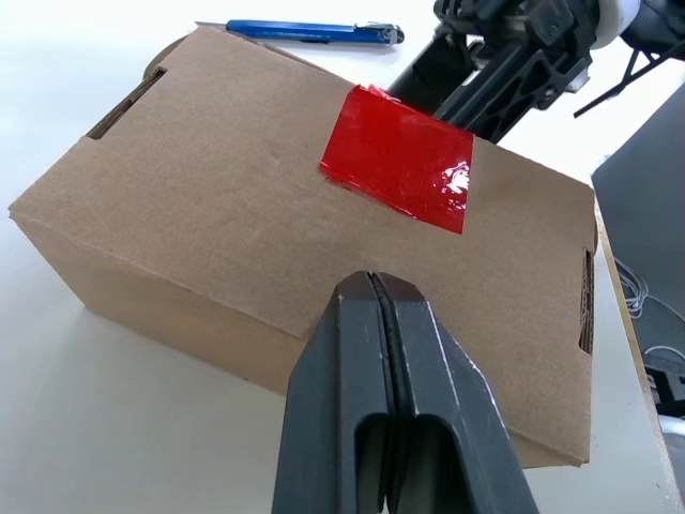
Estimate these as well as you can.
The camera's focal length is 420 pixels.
Query: What's the range from the camera to point <547, 315>?
Result: ~11.2 centimeters
Query: The cutter at <310, 31>: less than 70 centimeters from camera?
Result: yes
Query: Okay, point <344, 48> versus point <374, 104>: which one's closer to the camera?
Result: point <374, 104>
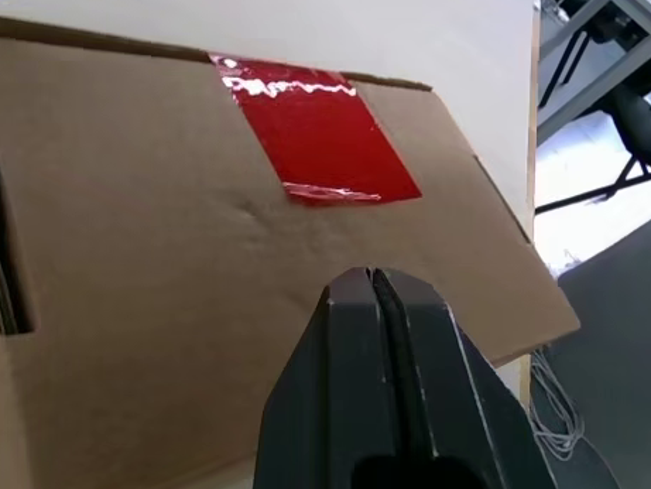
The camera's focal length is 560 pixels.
Query: What's the range from the camera to point <201, 403>?
Result: ~8.4 centimeters
Query: Point <380, 207>: less than 8.6 centimeters from camera?
Result: no
Query: Okay, point <88, 52> versus point <230, 363>: which one's closer to the camera?
Result: point <230, 363>
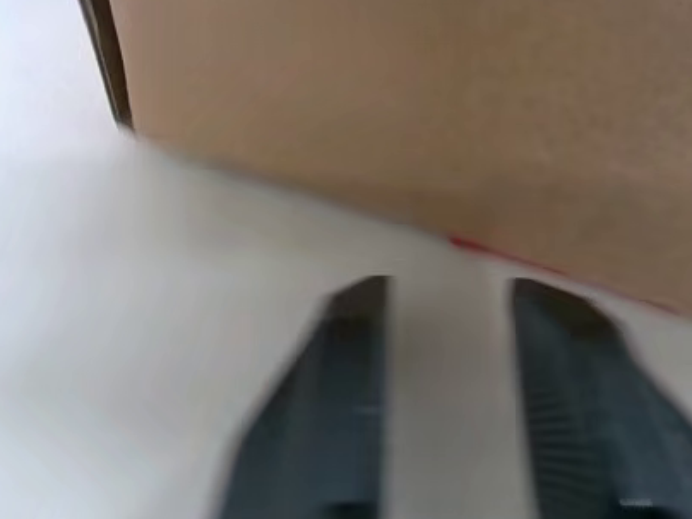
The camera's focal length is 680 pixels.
Query: What's the range from the camera to point <59, 341>?
Result: ~9.9 centimeters
Query: The red tape at <471, 245>: less than 5.7 centimeters from camera?
Result: no
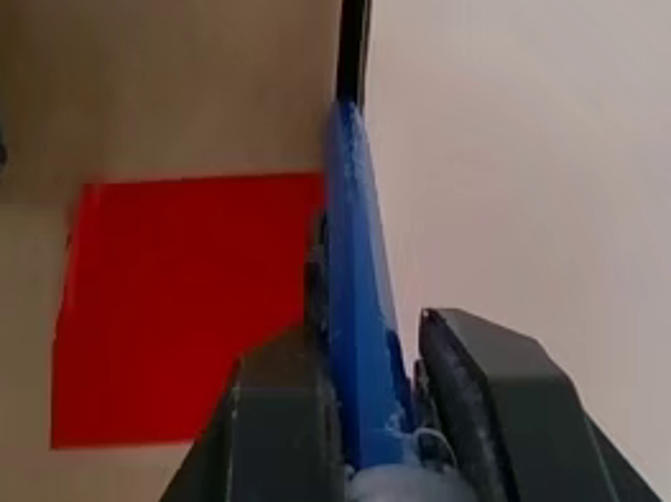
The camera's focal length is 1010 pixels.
Query: What's the range from the camera to point <8, 217>?
Result: ~15.3 centimeters
Query: Point <57, 248>: less than 10 centimeters from camera?
Result: no
